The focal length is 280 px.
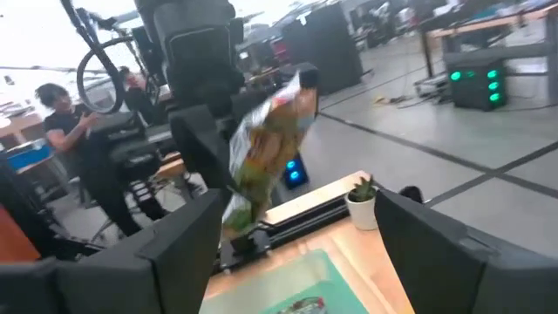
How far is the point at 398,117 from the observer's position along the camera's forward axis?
12.211 ft

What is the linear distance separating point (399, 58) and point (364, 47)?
33.32 inches

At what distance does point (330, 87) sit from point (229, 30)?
18.857 feet

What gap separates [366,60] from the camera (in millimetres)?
5761

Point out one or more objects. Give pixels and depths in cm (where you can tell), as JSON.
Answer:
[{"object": "person", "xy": [54, 113]}, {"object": "held bar", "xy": [268, 144], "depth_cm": 14.8}]

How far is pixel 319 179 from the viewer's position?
2.87 meters

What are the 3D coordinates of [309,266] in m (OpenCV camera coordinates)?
(0.059, 0.217, 0.543)

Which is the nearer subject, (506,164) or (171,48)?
(171,48)

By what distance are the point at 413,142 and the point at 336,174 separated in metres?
0.88

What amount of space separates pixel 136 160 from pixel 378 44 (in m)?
6.16

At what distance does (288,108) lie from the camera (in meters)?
0.14

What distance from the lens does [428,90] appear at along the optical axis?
409.8 centimetres

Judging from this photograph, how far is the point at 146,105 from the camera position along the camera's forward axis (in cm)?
22.2

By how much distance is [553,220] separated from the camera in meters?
1.47

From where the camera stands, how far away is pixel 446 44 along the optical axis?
10.917 feet

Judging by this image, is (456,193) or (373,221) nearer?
(373,221)

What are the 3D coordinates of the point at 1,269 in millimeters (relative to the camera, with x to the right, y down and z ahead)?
(-34, 14, 35)

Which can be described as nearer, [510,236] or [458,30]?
[510,236]
